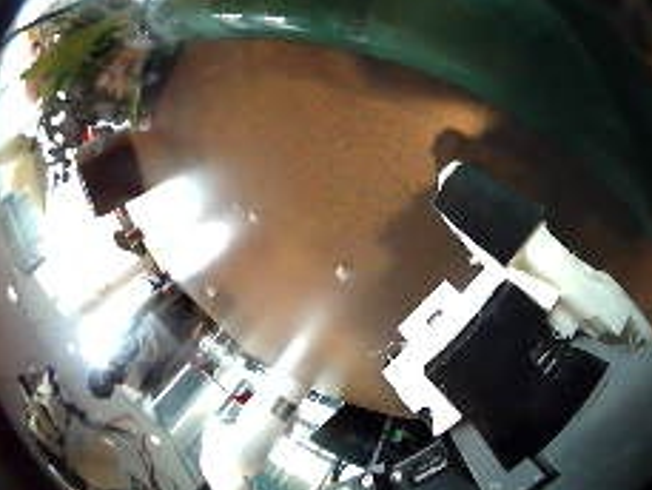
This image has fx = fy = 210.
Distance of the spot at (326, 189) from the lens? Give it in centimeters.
9.6
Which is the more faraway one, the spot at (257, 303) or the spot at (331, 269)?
spot at (257, 303)
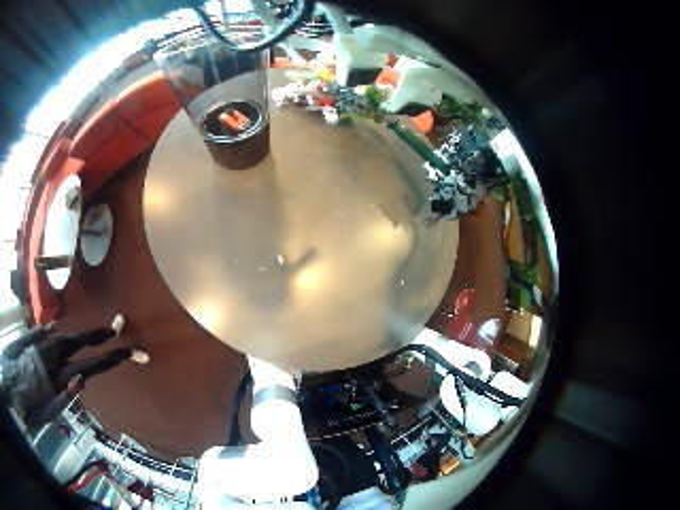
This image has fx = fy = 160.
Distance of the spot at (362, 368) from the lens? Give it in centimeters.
40.8
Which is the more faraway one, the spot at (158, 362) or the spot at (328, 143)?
spot at (158, 362)
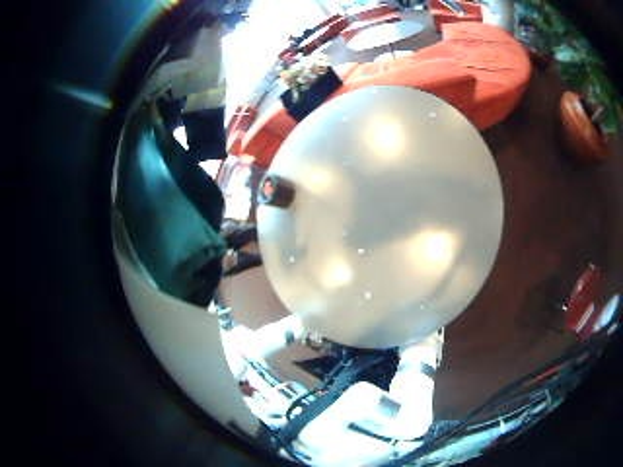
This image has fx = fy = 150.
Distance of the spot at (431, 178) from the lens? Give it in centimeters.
33.4
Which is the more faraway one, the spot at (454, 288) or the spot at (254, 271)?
spot at (254, 271)
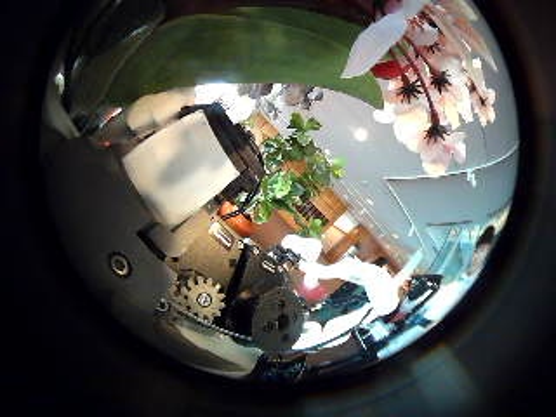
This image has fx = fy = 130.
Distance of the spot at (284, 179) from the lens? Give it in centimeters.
113.3
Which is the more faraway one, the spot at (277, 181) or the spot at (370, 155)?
spot at (370, 155)
